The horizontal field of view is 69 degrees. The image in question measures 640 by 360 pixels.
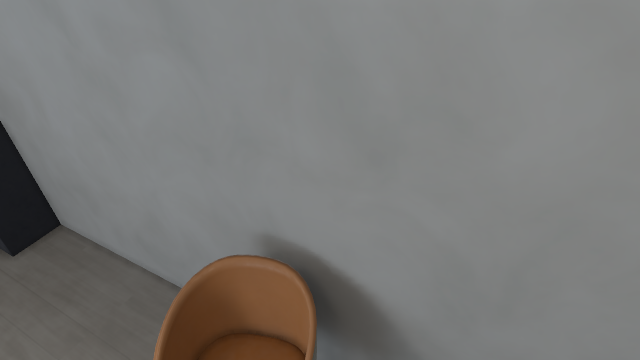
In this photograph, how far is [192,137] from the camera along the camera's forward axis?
1.690 m

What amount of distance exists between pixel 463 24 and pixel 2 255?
3.204 m

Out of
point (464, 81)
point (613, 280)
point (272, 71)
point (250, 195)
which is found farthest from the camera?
point (250, 195)

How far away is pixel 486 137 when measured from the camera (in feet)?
3.402

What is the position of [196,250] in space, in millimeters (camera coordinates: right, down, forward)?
(-586, 335, 2212)

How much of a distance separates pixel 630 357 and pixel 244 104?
4.057 feet

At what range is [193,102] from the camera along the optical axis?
1568 mm

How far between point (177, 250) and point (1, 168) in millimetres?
1326

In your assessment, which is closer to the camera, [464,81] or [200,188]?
[464,81]

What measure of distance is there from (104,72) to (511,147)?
1.491m

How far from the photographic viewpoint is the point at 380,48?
105.9 centimetres

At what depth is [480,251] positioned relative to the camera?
1.233 metres

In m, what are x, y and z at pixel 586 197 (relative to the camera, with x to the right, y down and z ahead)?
(0.564, 0.037, 0.986)

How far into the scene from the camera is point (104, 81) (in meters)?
1.812

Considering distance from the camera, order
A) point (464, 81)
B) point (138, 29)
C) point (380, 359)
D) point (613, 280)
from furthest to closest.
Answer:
point (380, 359)
point (138, 29)
point (613, 280)
point (464, 81)

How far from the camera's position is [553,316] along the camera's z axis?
1219 millimetres

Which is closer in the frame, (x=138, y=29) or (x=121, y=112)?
(x=138, y=29)

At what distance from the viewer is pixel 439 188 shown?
1.191 m

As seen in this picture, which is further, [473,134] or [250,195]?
[250,195]

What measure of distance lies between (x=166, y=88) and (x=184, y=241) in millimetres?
879

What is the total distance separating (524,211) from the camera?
1089 millimetres

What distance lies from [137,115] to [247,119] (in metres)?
0.605

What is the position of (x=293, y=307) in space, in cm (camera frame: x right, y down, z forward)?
(-9.4, 45.3, 165.5)
